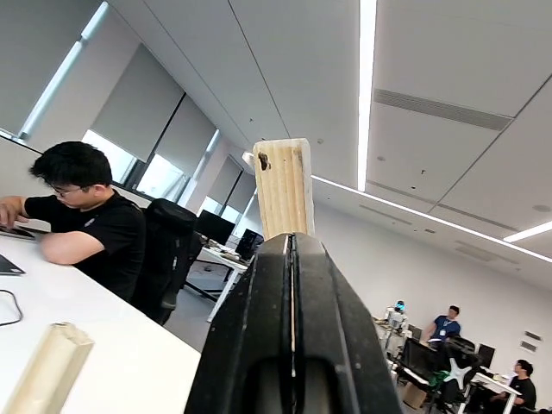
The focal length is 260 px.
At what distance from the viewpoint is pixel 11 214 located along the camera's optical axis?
0.998m

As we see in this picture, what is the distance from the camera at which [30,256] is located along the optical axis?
836 mm

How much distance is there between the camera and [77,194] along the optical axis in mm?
954

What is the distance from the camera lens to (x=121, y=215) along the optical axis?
3.365 feet

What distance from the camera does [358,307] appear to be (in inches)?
2.41

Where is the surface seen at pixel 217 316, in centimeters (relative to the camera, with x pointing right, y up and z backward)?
(-1.6, -2.2, -6.4)

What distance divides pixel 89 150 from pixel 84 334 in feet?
3.325

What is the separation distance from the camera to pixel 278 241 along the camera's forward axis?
0.277ft

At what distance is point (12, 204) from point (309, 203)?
141.7cm

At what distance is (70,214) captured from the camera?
3.441ft

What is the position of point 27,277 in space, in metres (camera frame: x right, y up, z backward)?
(-0.700, -0.145, -0.707)

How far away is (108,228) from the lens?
38.70 inches

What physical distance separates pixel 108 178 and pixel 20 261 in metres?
0.389

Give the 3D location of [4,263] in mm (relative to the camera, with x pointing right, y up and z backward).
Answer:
(-754, -107, -695)

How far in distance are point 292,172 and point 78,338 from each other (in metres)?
0.220

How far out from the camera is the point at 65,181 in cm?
91.6
